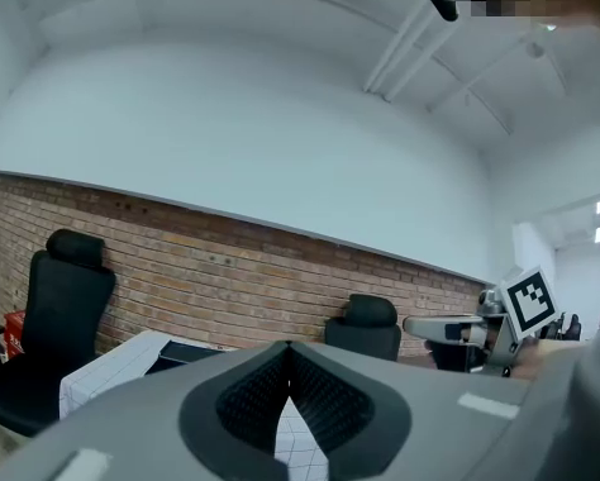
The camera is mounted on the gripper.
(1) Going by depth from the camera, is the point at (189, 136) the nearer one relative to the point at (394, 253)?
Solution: yep
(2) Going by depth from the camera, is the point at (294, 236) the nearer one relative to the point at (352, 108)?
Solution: yep
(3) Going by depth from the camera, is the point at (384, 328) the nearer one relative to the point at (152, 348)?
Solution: nope
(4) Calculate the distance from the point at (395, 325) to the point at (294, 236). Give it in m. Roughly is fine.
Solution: 0.81
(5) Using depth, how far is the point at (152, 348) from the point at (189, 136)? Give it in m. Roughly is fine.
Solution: 1.06
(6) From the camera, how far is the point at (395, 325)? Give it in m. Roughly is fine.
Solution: 1.03
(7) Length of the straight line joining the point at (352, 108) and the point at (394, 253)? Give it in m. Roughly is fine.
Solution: 1.08
